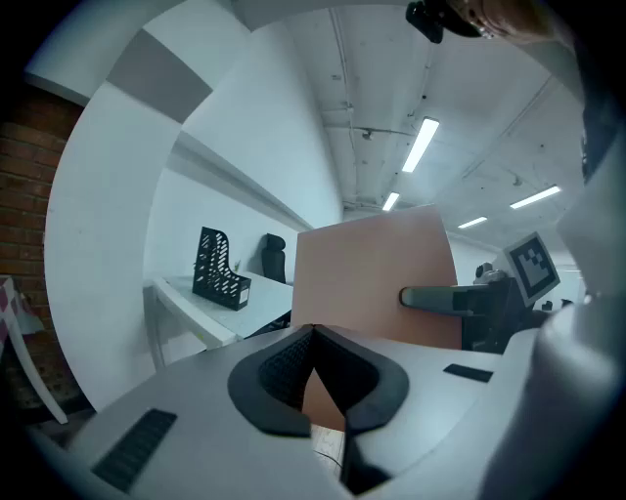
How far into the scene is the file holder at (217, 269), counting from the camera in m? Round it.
~0.57 metres
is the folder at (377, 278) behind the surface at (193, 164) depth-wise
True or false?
false
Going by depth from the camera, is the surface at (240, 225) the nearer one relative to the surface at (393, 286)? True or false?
false
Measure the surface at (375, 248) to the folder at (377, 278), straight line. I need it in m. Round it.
~0.04 metres
